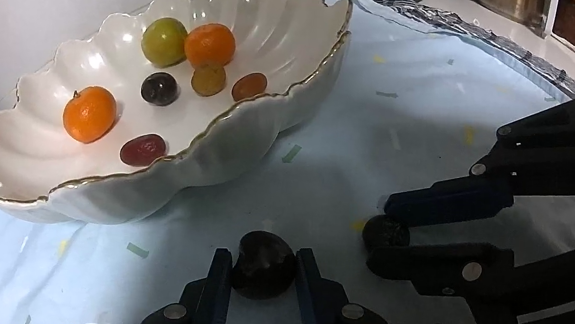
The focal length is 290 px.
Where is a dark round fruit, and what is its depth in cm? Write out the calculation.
Position in the image: (264, 271)
Edges: (256, 300), (274, 234)
Apparent size = √((274 - 256)² + (300 - 234)²) = 68 px
Physical size ≈ 2.8 cm
Distance = focal length · physical size / apparent size = 290 · 2.8 / 68 = 11.9 cm
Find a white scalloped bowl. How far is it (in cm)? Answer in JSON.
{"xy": [191, 169], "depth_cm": 10.6}
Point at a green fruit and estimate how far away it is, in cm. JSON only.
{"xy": [164, 41], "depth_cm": 23.9}
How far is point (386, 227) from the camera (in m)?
0.120
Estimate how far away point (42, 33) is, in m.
0.218
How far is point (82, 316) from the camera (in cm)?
12.1
